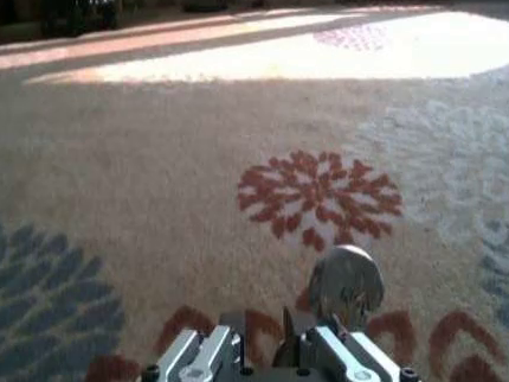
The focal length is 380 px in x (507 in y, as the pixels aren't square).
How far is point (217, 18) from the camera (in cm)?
162.3
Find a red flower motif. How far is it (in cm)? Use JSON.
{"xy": [319, 198], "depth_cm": 47.7}
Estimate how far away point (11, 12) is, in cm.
170.4
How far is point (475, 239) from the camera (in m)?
0.403
